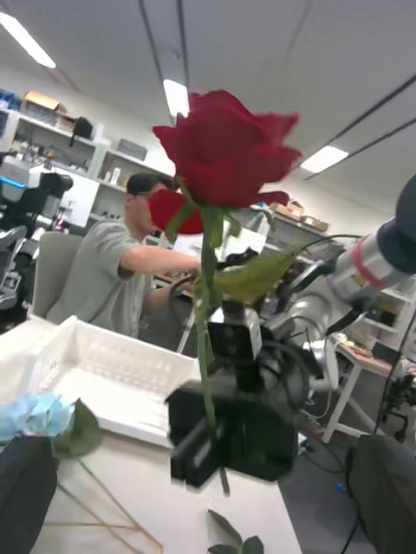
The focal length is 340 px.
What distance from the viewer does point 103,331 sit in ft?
2.896

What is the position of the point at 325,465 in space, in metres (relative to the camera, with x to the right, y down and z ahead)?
(0.831, 1.313, 2.344)

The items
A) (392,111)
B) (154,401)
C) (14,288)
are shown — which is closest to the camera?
(154,401)

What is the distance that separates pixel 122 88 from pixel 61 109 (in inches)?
42.48

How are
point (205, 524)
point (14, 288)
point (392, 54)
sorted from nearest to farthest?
1. point (205, 524)
2. point (14, 288)
3. point (392, 54)

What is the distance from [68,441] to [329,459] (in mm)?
2398

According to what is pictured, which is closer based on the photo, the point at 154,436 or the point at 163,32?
the point at 154,436

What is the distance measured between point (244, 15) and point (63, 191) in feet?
7.066

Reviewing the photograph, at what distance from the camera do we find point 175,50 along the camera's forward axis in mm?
3637

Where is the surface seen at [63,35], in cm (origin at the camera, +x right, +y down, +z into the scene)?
(-169.2, -288.0, 399.6)

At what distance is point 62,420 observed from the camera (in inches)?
20.40

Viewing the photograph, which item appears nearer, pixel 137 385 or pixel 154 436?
pixel 154 436

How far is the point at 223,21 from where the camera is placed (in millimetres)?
2945

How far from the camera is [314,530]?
171.1 cm

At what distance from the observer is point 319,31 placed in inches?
106.69

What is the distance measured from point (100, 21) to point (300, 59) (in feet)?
7.033

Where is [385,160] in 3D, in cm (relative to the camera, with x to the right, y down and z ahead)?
(230.4, -150.6, 433.6)

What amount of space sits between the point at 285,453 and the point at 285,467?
1.2 cm

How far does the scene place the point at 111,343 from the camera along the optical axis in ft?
2.906

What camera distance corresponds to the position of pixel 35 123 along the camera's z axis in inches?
203.01

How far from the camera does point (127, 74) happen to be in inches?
175.16

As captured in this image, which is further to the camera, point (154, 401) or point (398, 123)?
point (398, 123)

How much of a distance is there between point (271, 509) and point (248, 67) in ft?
12.657
